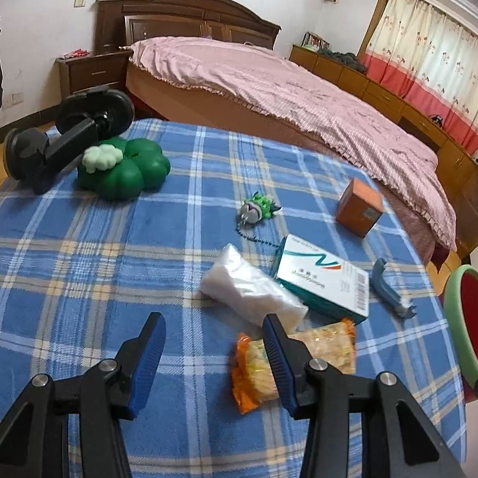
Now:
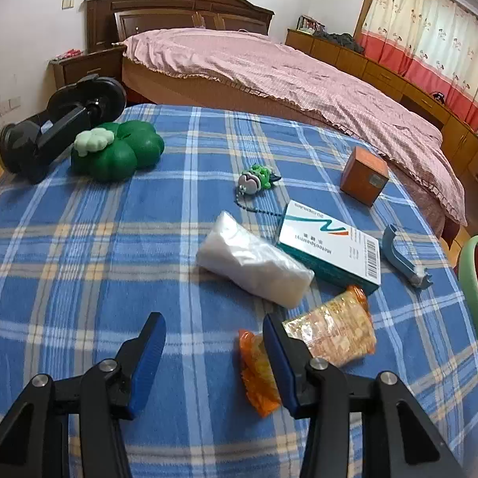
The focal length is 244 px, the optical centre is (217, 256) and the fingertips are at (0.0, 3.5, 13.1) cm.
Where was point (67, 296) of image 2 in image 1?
[74, 314]
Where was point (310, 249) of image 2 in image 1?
[305, 284]
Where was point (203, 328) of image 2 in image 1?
[204, 352]
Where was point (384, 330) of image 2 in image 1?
[367, 356]
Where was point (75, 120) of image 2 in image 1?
[83, 133]
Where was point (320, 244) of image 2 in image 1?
[314, 279]
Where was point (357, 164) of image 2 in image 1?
[354, 198]
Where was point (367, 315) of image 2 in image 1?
[352, 347]
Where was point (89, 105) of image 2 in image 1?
[98, 117]
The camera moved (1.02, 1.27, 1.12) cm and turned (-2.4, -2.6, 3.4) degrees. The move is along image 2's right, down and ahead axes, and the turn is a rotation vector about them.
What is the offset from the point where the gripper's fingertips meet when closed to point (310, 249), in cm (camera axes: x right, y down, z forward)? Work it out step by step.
Same point in image 1: (305, 284)
Lens distortion: too large to triangulate
Estimated depth ≈ 15.9 cm
Right of the camera ≈ 6.4 cm
Down from the camera ≈ -0.5 cm
Offset = (right, down, depth) - fingertips = (6.4, -0.5, 15.9) - (0.0, 3.5, 13.1) = (6.4, -4.0, 2.8) cm
If I closed now, would that point be between the fingertips? no
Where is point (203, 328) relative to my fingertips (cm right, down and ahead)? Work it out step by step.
Same point in image 1: (204, 352)
Lens distortion: small
Corrected for the turn = (204, 352) rotated by (2.4, 2.6, -3.4) degrees = (221, 341)
Parallax in x = 221 - 203 = 18 px
Pixels from centre = 221 - 217 = 4 px
Depth = (focal length × move right - pixels from centre × move ahead) / parallax = (244 × 1.02 - 4 × 1.12) / 18 = (248.88 - 4.48) / 18 = 244.4 / 18 = 13.6 cm
Right of the camera = (x - centre x) × depth / focal length = (203 - 217) × 13.6 / 244 = -0.8 cm
Down from the camera = (y - centre y) × depth / focal length = (328 - 256) × 13.6 / 244 = 4.0 cm
Offset = (right, down, depth) - fingertips = (-0.8, 4.0, 13.6) - (0.0, 3.5, 13.1) = (-0.8, 0.5, 0.5) cm
If I closed now, would that point be between the fingertips? yes
